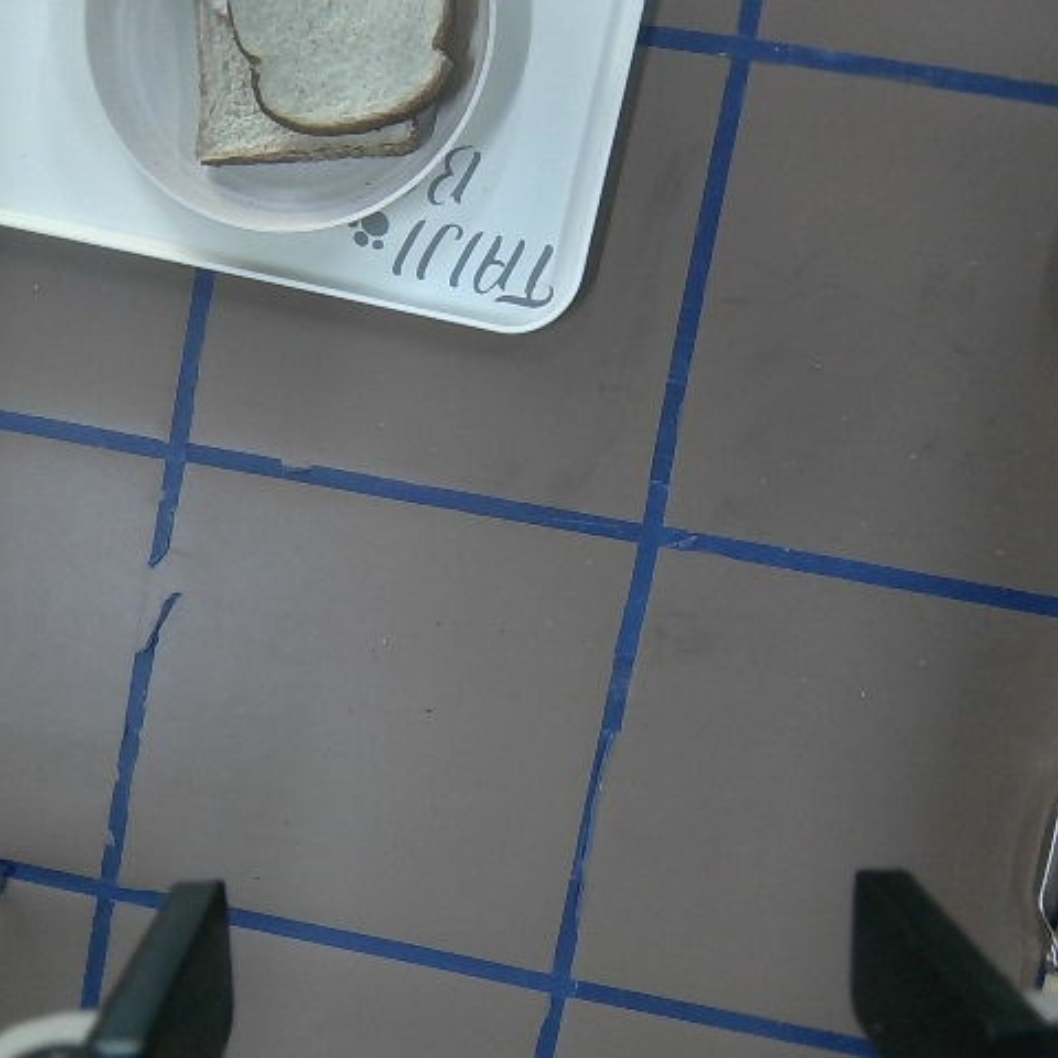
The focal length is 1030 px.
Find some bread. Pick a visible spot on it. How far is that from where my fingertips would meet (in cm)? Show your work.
Where the fingertips would meet: at (533, 898), depth ≈ 16.0 cm
Bread: at (338, 65), depth ≈ 46.7 cm
Ahead = object depth − fingertip depth = 46.7 − 16.0 = 30.7 cm
Right of the fingertips ≈ -6.7 cm
Down from the fingertips ≈ -26.9 cm
Straight-line distance = √(ahead² + right² + down²) = √(30.7² + (-6.7)² + (-26.9)²) = 41.4 cm
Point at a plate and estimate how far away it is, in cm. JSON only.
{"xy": [142, 56], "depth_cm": 51.6}
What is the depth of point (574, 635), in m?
0.52
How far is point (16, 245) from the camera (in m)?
0.53
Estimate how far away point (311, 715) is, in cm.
53.2
